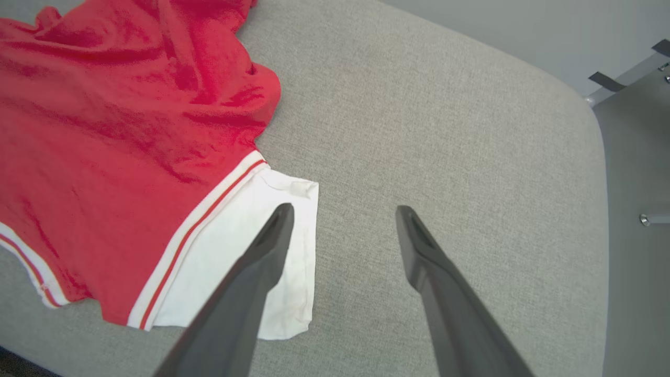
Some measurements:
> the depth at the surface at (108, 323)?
About 19.0 centimeters.
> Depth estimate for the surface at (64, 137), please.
Around 21.3 centimeters.
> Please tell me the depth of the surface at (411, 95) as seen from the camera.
27.8 centimeters or so.
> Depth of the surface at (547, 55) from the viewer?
46.2 centimeters or so.
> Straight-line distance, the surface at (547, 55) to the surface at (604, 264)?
Close to 40.0 centimeters.
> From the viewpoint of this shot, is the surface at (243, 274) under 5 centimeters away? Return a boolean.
False
